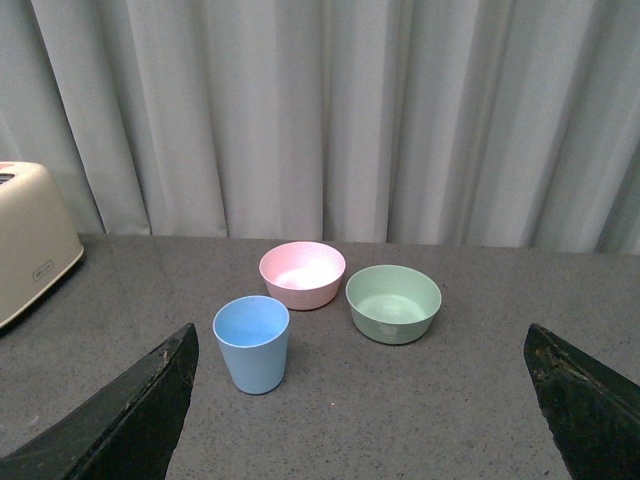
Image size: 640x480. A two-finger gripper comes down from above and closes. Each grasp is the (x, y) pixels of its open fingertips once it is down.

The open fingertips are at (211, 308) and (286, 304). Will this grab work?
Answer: No

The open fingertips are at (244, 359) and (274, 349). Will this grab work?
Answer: No

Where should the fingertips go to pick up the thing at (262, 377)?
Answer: [[210, 346], [295, 332]]

